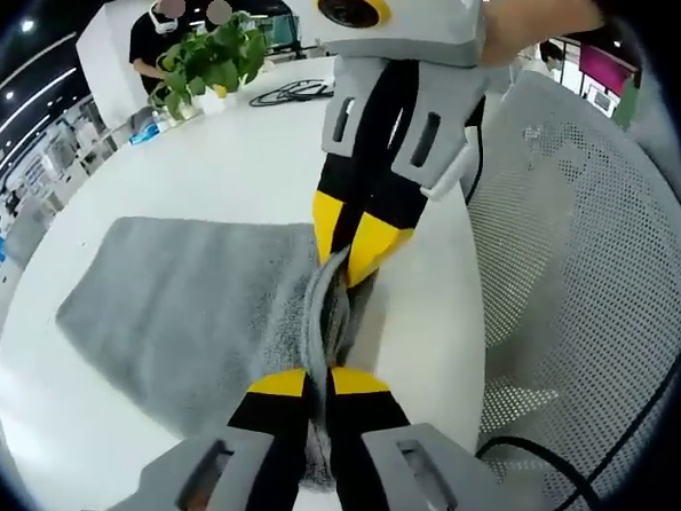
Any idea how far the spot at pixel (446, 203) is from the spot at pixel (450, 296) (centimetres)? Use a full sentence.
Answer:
The straight-line distance between the spot at pixel (446, 203) and the spot at pixel (450, 296) is 10.9 cm.
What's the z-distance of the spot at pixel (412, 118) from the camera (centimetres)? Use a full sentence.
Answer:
The spot at pixel (412, 118) sits 9.6 cm from the camera.
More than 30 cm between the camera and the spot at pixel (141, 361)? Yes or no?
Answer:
No.
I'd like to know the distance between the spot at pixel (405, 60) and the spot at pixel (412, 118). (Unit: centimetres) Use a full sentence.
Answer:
The spot at pixel (405, 60) and the spot at pixel (412, 118) sit about 3.6 cm from each other.
